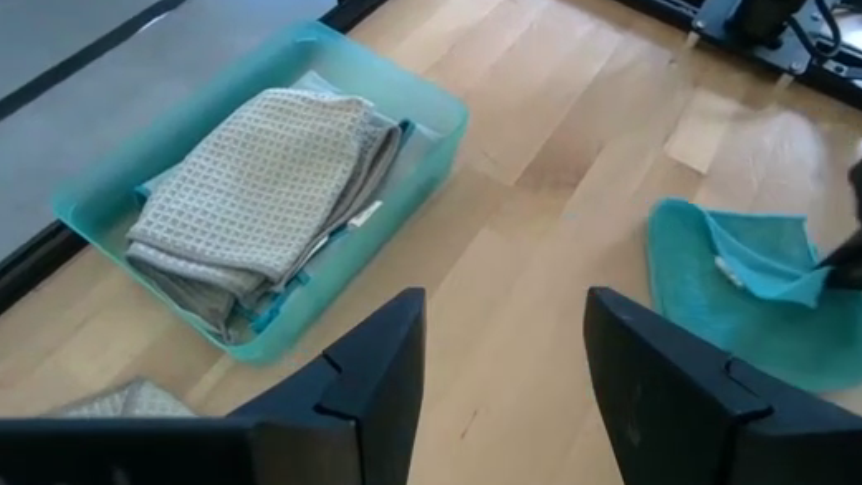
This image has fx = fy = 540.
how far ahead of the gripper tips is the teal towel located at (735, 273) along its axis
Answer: Looks like 30.6 cm.
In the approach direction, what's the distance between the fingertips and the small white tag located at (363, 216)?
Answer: Around 25.6 cm to go.
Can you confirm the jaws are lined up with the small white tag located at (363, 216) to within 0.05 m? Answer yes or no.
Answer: no
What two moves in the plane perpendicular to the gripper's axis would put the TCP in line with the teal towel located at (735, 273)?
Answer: Aligning the claw with the teal towel located at (735, 273) in the end effector's frame takes 22.1 cm right and 13.0 cm down.
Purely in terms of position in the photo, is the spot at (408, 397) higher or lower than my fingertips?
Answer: In the photo, the spot at (408, 397) appears lower than the fingertips.
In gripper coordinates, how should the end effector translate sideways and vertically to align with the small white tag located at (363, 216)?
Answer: The gripper should go 7.5 cm left and 6.3 cm down.
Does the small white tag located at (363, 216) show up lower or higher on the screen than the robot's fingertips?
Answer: The small white tag located at (363, 216) is higher in the picture.
